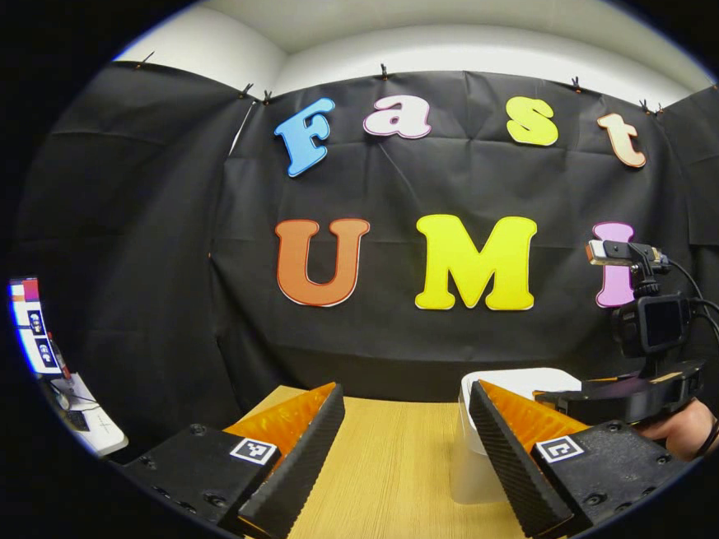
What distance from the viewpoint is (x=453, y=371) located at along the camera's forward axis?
2.060 ft

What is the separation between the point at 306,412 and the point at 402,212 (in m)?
0.64

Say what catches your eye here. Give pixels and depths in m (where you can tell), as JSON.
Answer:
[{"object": "wooden desktop", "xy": [389, 469], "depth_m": 0.377}, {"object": "desktop garbage bin", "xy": [476, 469]}]

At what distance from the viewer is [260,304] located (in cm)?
72.2

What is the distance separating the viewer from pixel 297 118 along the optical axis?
0.74 m

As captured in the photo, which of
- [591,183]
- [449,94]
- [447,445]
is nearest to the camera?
[447,445]

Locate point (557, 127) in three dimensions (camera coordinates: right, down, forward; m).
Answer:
(0.614, -0.557, 0.552)

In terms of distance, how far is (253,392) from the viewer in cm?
73.6

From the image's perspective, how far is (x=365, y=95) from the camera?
71.9 centimetres

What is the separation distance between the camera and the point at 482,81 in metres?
0.61

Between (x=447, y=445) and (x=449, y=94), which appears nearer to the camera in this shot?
(x=447, y=445)

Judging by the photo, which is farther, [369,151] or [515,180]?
[369,151]

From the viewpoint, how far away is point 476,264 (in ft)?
2.05

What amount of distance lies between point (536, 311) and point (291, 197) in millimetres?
794

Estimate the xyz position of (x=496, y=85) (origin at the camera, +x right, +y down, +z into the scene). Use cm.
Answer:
(42.4, -75.1, 60.0)

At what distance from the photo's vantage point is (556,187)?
0.56 meters

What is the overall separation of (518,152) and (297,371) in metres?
1.00

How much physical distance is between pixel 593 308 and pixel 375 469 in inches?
28.86
